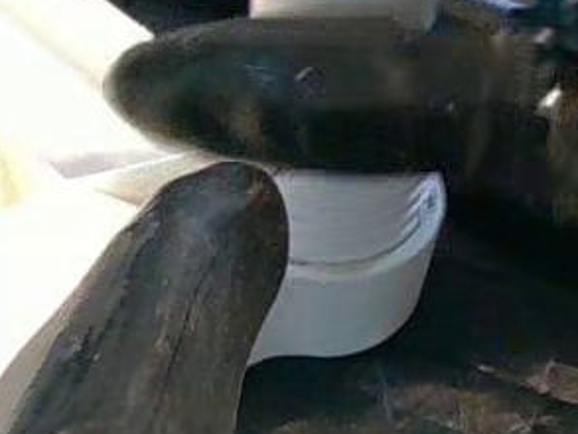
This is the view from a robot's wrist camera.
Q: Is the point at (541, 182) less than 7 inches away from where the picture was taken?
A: Yes
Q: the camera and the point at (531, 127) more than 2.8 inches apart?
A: Yes
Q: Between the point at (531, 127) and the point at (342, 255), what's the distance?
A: 2.1 inches
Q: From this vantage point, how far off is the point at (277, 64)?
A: 4.3 inches
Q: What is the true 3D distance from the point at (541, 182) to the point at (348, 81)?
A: 1.2 inches
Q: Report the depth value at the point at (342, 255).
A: 6.0 inches
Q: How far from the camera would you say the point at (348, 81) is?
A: 4.3 inches
